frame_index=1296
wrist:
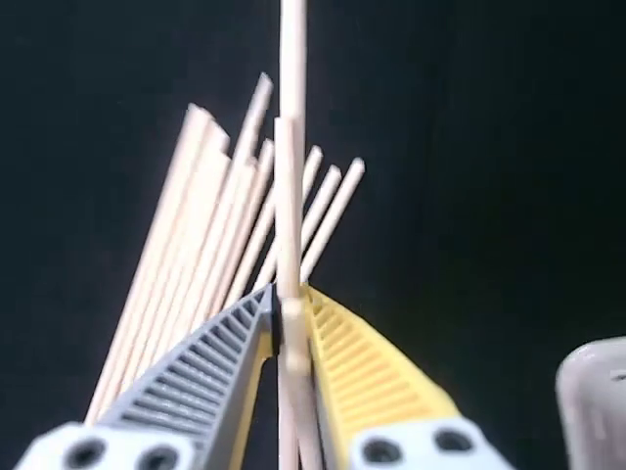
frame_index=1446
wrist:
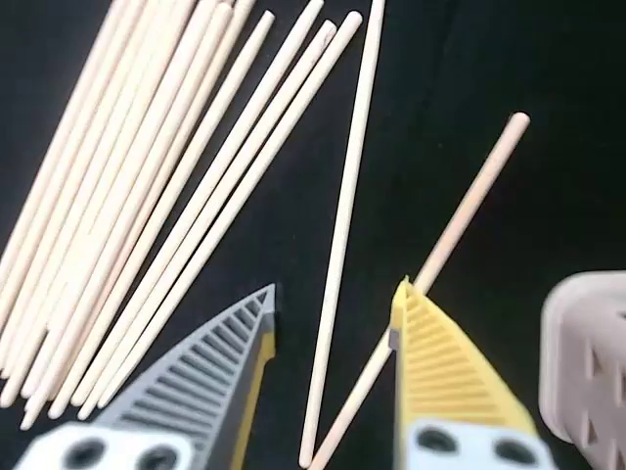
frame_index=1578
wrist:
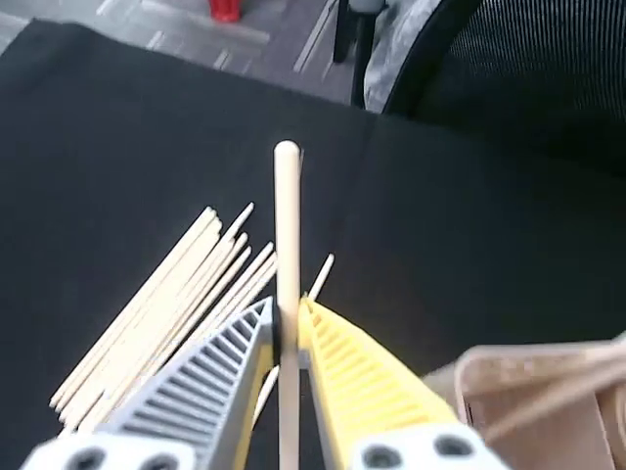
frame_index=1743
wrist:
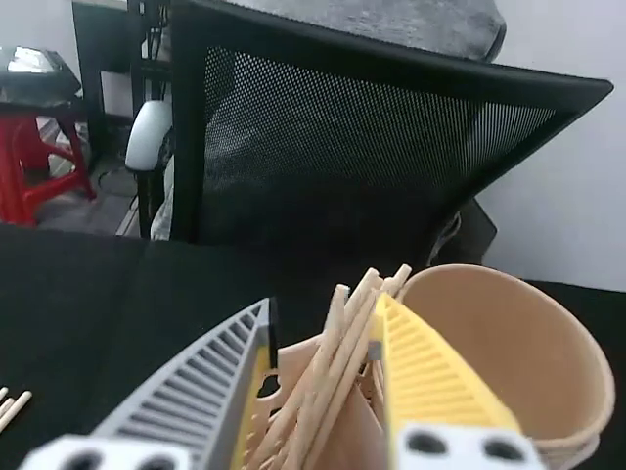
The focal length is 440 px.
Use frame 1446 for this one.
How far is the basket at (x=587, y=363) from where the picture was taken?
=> 15.8 centimetres
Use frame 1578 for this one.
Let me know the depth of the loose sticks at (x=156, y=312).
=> 35.9 centimetres
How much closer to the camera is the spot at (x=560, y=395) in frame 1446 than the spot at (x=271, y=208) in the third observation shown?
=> 22.6 centimetres
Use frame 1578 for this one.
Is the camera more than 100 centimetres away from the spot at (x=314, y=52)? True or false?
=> True
